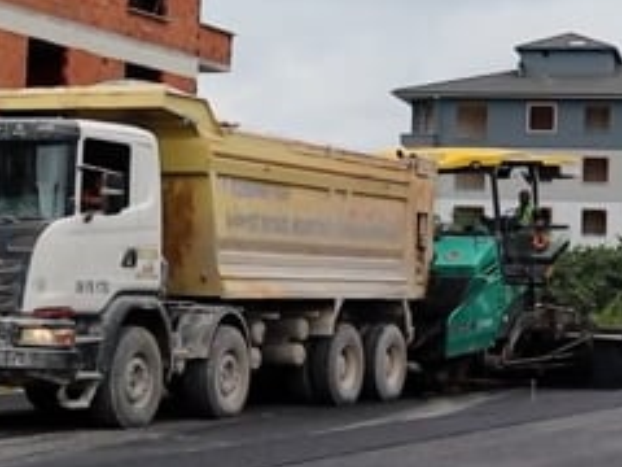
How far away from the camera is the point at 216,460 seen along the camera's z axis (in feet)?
41.9

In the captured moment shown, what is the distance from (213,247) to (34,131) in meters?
2.53

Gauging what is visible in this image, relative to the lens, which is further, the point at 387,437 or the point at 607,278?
the point at 607,278

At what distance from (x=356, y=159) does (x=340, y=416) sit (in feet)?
10.6

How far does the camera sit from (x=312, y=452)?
13.5 metres

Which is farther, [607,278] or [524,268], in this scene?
[607,278]

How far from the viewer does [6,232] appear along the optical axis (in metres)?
14.4

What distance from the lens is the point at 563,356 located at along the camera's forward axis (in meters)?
22.7

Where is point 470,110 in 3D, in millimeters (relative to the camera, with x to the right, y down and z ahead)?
(6862, -5297, 70763)

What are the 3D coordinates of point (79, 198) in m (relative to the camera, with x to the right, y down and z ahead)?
(-2.05, -0.31, 14.65)

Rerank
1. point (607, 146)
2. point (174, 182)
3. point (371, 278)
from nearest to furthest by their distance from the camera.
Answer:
point (174, 182) < point (371, 278) < point (607, 146)

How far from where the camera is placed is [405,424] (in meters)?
16.6

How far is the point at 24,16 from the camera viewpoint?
3177cm

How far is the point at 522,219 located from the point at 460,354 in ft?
7.02

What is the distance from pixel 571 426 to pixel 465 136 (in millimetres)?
54377

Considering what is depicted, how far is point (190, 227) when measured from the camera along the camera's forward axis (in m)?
16.4

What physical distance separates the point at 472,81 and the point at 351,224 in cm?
5277

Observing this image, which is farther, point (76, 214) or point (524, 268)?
point (524, 268)

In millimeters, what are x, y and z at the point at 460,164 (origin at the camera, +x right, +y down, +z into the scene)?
(1939, -893, 21402)

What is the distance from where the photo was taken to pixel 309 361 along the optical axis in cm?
1884

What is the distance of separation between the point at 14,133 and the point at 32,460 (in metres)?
3.28

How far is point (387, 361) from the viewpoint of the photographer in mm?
19937

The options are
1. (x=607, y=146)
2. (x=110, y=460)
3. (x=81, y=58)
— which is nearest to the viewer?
(x=110, y=460)
